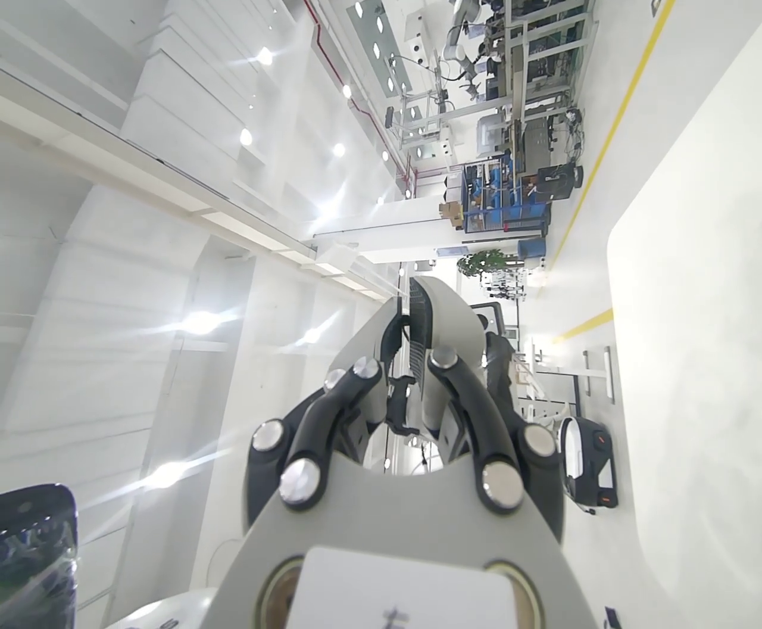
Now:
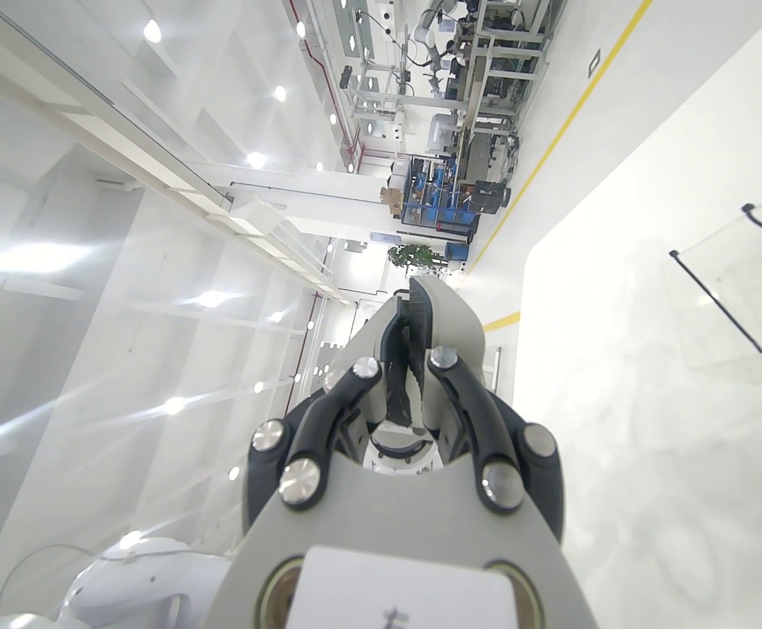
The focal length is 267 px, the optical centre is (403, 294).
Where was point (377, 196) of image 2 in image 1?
[437, 213]
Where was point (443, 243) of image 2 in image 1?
[514, 242]
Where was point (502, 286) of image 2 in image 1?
[594, 276]
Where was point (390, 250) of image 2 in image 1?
[459, 262]
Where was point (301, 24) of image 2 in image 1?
[346, 86]
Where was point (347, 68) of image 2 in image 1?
[389, 108]
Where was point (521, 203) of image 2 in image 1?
[599, 177]
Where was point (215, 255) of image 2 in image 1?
[310, 298]
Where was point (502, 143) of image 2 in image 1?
[561, 121]
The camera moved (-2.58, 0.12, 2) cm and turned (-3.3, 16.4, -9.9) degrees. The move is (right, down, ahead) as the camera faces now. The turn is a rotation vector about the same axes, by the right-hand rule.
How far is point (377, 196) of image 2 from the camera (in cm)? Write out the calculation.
Match in image 1: (437, 213)
Lens distortion: small
With the camera's turn undone = (437, 213) rotated by (3.3, -16.4, 9.9) degrees = (375, 197)
Disparity in x = 375 − 377 = -2 px, too small to triangulate
Estimated depth ≈ 529.1 cm
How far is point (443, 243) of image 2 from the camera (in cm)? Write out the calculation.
Match in image 1: (514, 242)
Lens distortion: small
With the camera's turn undone = (514, 242) rotated by (3.3, -16.4, 9.9) degrees = (441, 243)
Disparity in x = 441 − 443 = -2 px, too small to triangulate
Estimated depth ≈ 569.4 cm
